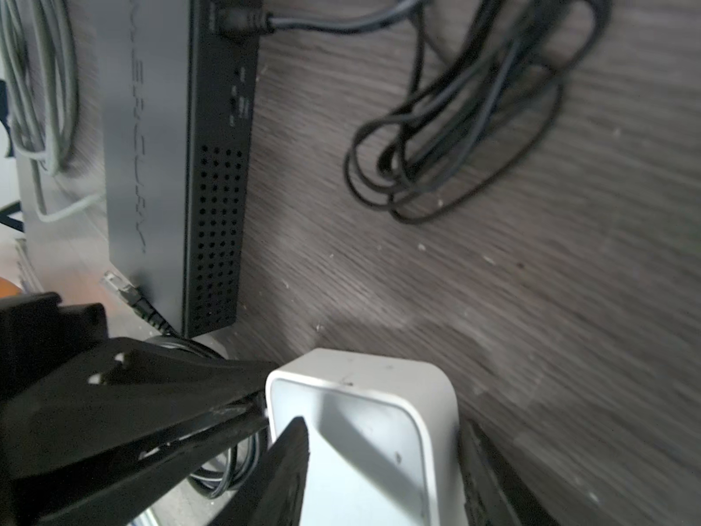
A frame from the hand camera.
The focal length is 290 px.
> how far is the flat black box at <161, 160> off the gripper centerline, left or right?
It's 99 mm to the left.
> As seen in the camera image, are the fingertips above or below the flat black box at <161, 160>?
The fingertips appear below the flat black box at <161, 160> in the camera image.
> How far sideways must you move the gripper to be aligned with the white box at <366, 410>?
My estimate is 4 mm to the left.
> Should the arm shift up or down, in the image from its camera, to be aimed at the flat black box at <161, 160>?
In the picture, up.
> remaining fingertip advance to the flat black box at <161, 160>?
79 mm in the pointing direction.
